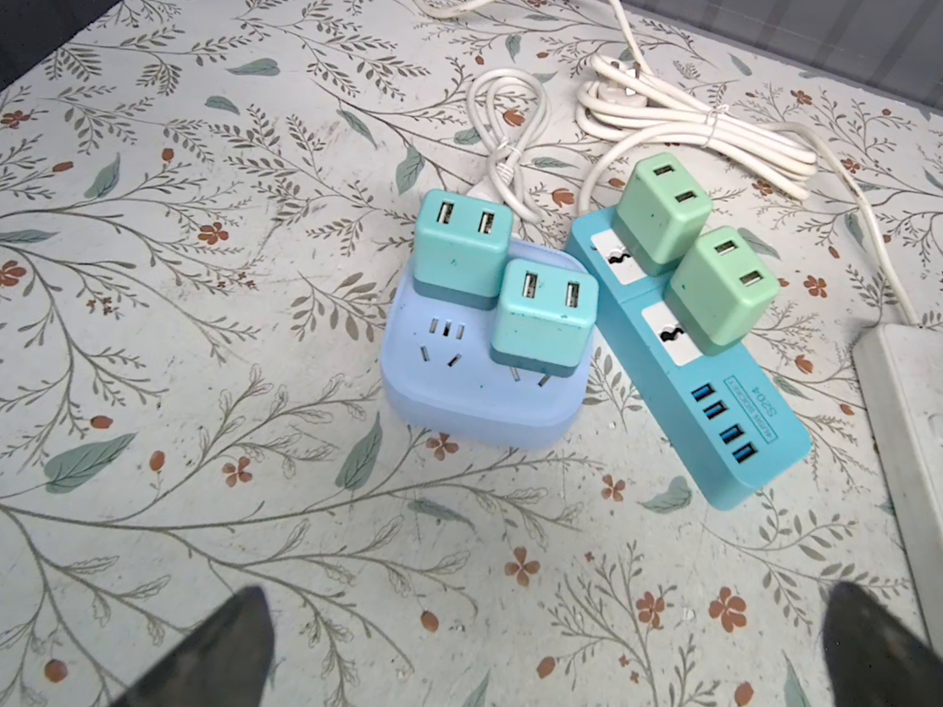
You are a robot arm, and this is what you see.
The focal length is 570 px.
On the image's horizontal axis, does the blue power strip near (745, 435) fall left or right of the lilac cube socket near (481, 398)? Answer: right
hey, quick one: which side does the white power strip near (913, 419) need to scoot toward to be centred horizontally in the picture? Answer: left
